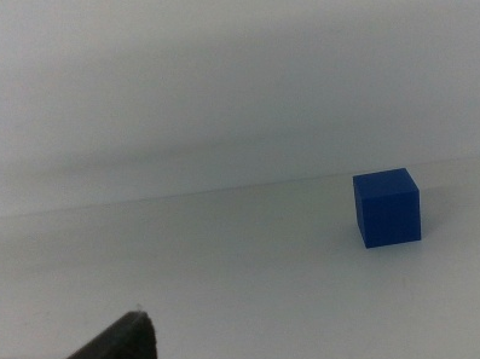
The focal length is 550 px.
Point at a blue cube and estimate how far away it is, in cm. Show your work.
Position in the image: (386, 191)
Opposite edges: (382, 171), (394, 243)
Size in the image = √((394 − 382)² + (243 − 171)²) = 73 px
True size ≈ 6.6 cm
Distance = focal length × true size / size in the image = 550 × 6.6 / 73 = 49.7 cm
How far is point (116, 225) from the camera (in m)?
0.609
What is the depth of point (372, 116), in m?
0.625
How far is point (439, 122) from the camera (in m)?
0.628
